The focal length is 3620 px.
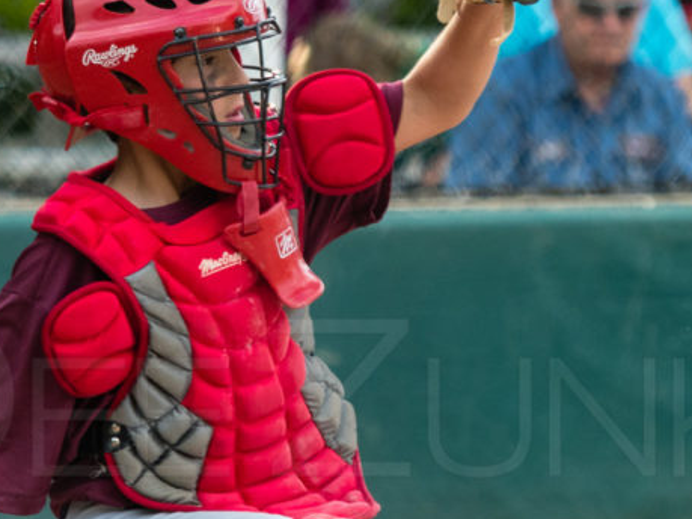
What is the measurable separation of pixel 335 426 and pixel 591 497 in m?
4.07

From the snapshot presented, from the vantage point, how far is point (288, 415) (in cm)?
549

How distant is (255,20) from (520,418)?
4.28 m

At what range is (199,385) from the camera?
17.3ft

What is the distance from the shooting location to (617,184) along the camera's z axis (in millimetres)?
9833

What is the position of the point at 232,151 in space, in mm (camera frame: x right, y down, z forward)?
(-163, -156, 5230)

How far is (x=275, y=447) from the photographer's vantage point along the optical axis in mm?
5423

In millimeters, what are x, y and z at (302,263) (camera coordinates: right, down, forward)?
(-66, 6, 5450)

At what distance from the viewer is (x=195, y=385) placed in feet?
17.3

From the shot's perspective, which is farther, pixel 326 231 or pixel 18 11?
pixel 18 11

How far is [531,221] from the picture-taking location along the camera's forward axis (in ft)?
31.2

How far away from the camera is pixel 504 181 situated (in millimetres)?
9930

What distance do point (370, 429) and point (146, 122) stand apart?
4285 millimetres

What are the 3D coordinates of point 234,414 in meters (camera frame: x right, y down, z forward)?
(-0.16, 0.23, 5.31)

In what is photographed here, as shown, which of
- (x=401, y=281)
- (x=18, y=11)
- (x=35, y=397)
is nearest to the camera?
(x=35, y=397)

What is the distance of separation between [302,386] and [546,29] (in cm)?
504

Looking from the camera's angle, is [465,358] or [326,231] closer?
[326,231]

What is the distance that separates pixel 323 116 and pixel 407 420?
12.8 feet

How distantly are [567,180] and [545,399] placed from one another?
2.29 feet

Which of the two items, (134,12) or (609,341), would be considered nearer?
(134,12)

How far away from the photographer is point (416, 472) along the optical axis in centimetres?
954

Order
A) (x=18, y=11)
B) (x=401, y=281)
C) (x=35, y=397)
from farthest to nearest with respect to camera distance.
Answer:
(x=18, y=11)
(x=401, y=281)
(x=35, y=397)

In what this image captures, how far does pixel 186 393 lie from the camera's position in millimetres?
5279
